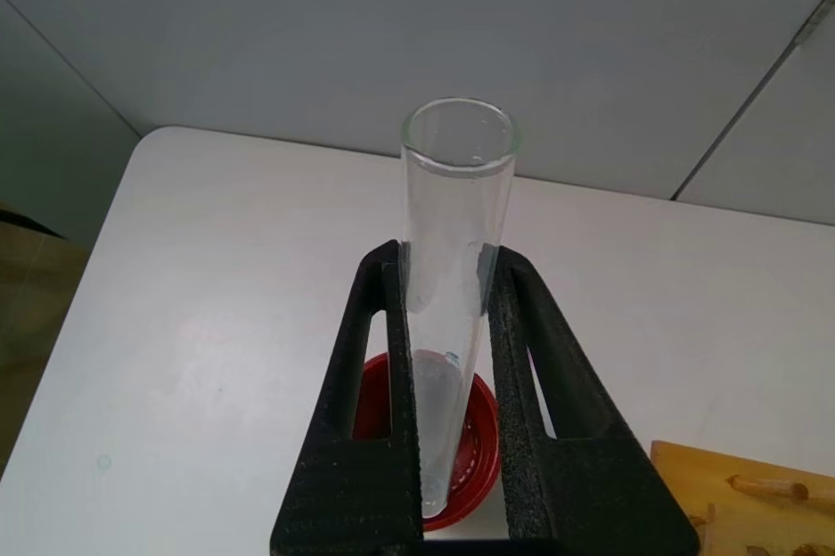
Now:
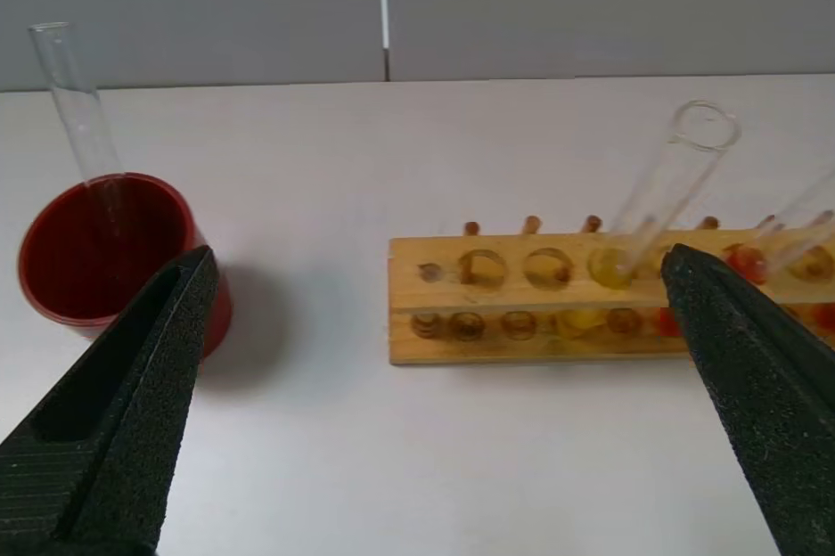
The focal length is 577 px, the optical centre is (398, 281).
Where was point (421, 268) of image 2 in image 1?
[747, 550]
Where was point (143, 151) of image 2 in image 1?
[398, 238]
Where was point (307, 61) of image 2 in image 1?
[592, 171]
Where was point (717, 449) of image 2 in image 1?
out of view
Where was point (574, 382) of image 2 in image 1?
out of view
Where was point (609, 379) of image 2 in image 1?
out of view
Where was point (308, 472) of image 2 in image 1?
out of view
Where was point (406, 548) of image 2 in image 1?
out of view
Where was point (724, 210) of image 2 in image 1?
out of view
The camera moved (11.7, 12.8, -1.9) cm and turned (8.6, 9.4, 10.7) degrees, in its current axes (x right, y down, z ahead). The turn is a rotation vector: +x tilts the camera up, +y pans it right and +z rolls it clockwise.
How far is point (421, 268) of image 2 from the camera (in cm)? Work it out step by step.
Same point in image 1: (747, 550)
Lens distortion: small
Without the rotation = (747, 550) rotated by (-8.6, -9.4, -10.7) degrees = (698, 571)
Parallax in y = 571 - 268 = 303 px
Pixels from centre = 571 - 281 = 290 px
Depth = (focal length × move down - pixels from centre × move ahead) / parallax = (577 × 12.8 - 290 × (-1.9)) / 303 = (7385.6 - (-551)) / 303 = 7936.6 / 303 = 26.2 cm
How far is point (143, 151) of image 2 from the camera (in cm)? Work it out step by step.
Same point in image 1: (398, 238)
Lens distortion: small
Without the rotation = (398, 238) rotated by (-8.6, -9.4, -10.7) degrees = (303, 334)
Parallax in y = 334 - 151 = 183 px
Pixels from centre = 334 - 281 = 53 px
Depth = (focal length × move down - pixels from centre × move ahead) / parallax = (577 × 12.8 - 53 × (-1.9)) / 183 = (7385.6 - (-100.7)) / 183 = 7486.3 / 183 = 40.9 cm
